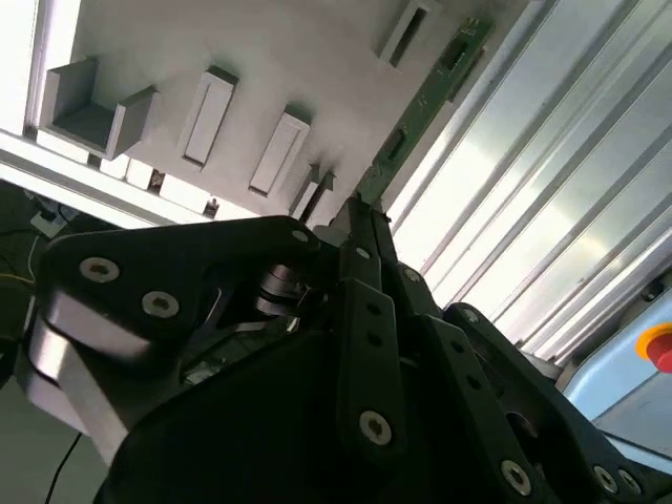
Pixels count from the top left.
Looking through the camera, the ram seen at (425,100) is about 17.0 cm away.
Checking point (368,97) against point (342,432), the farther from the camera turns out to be point (368,97).
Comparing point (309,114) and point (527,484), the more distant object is point (309,114).
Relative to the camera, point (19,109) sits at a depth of 25.2 cm.
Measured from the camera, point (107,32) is 22.3 cm away.
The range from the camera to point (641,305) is 31.9 cm.
